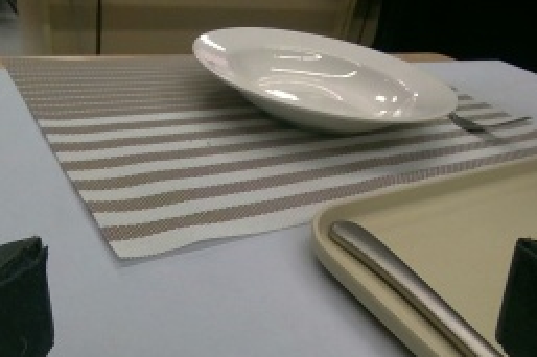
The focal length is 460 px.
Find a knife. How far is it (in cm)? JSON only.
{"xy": [364, 249], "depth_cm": 21.9}
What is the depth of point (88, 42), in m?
1.39
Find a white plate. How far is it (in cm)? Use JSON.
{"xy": [322, 82], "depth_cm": 42.2}
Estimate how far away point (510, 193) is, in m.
0.30
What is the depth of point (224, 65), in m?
0.35
